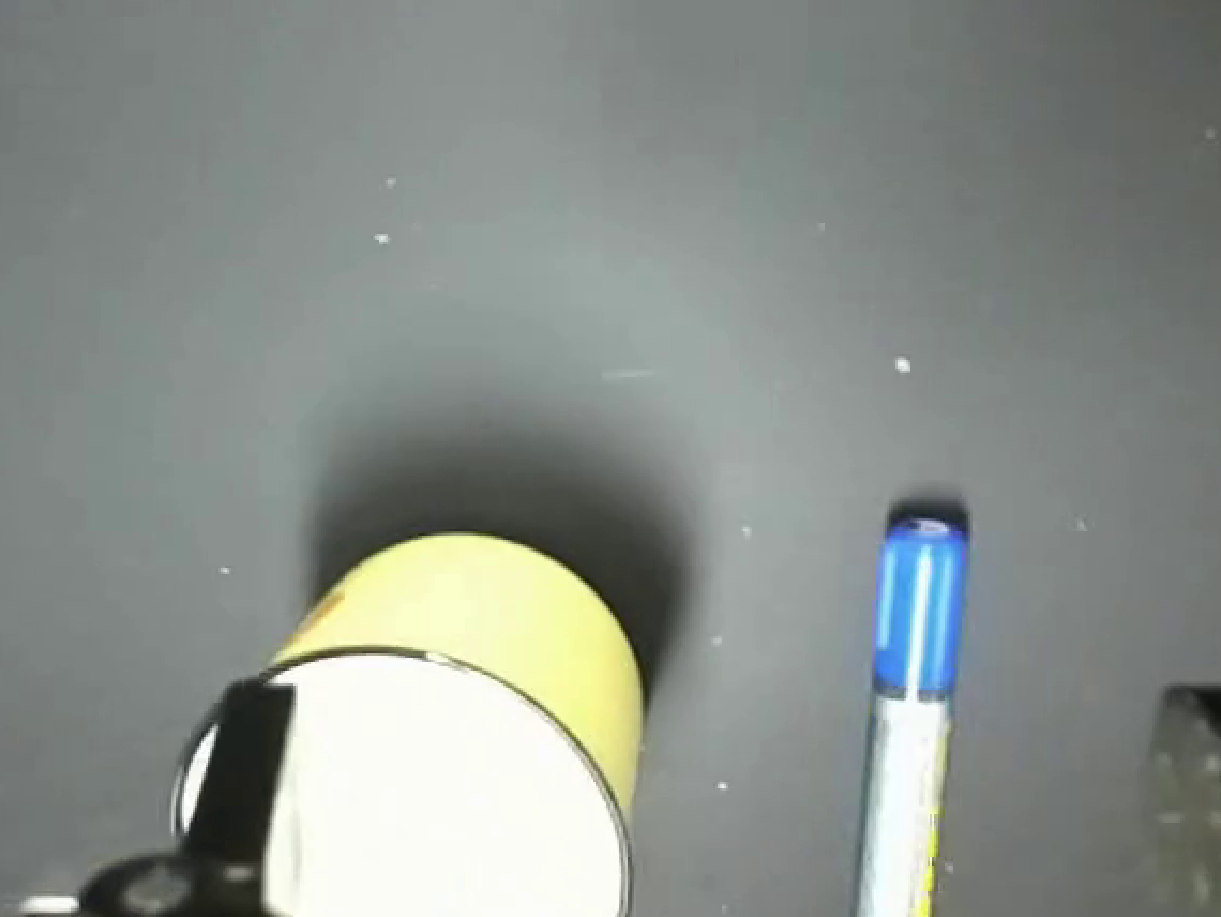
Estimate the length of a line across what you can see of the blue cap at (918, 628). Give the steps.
Real size ~ 4.3 cm
Endpoints: (914, 693), (926, 519)
Apparent size = sqrt((926 - 914)**2 + (693 - 519)**2) = 174 px
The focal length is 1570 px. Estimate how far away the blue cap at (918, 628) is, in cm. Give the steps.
Distance = focal length * real size / apparent size = 1570 * 4.3 / 174 = 38.8 cm
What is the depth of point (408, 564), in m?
0.36
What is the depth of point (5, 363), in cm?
39.3
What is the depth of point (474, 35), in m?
0.34
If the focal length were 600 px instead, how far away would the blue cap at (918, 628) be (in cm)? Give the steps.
Distance = focal length * real size / apparent size = 600 * 4.3 / 174 = 14.8 cm
